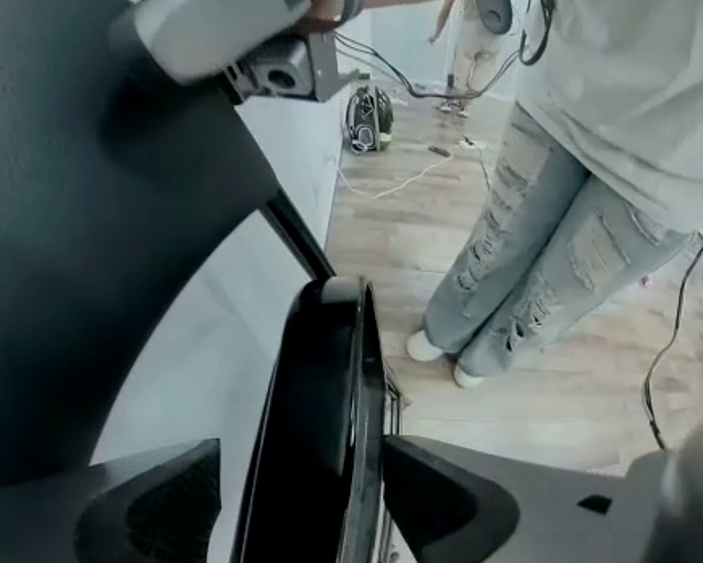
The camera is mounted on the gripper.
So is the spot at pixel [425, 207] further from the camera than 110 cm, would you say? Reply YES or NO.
YES

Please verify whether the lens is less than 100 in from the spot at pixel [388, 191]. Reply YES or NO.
YES

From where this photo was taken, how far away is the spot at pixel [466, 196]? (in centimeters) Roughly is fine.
147 cm

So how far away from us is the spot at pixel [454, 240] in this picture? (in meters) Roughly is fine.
1.22 m

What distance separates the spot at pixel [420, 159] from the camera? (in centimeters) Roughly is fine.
172 cm

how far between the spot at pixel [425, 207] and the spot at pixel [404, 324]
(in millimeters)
740 mm

